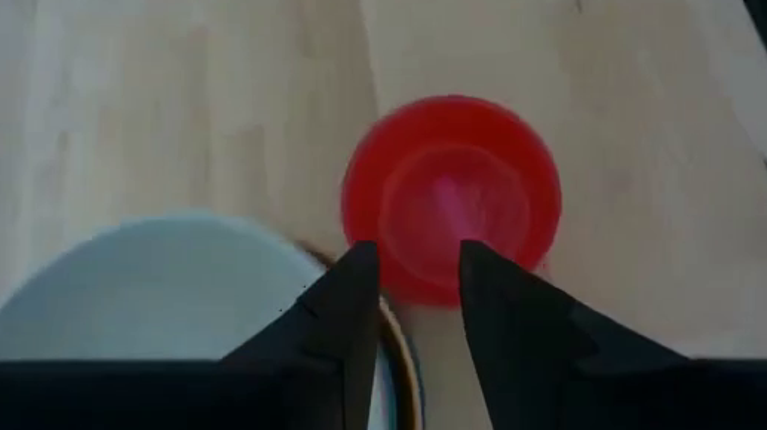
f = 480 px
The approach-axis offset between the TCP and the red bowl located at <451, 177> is 20 centimetres.
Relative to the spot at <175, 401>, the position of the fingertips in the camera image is higher.
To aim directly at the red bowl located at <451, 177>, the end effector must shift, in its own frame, down.
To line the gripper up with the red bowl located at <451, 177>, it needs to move 4 centimetres right.
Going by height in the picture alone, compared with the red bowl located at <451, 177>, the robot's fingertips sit lower.
